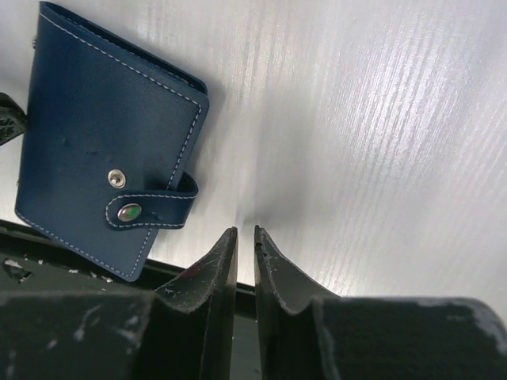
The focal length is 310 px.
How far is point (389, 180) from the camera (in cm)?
13.1
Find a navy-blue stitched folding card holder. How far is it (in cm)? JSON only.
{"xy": [116, 116], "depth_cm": 12.5}
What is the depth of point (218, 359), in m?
0.07
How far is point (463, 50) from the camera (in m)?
0.11
